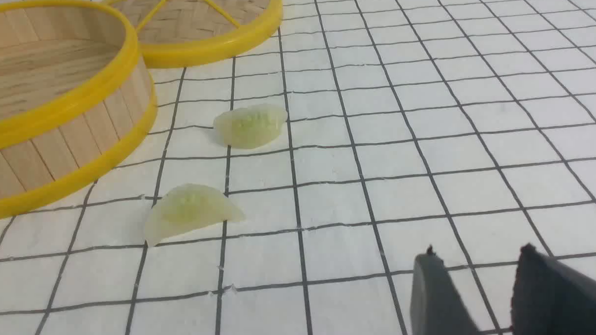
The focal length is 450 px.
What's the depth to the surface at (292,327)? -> 23.2 cm
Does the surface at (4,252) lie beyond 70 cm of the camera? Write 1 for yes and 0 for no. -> 0
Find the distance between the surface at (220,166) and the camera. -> 33.0 cm
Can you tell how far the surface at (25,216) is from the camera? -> 30.5 cm
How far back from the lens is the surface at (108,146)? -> 32.8 cm
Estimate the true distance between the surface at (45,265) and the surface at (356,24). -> 37.3 cm
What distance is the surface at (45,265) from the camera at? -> 27.3 cm
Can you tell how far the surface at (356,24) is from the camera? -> 48.9 cm
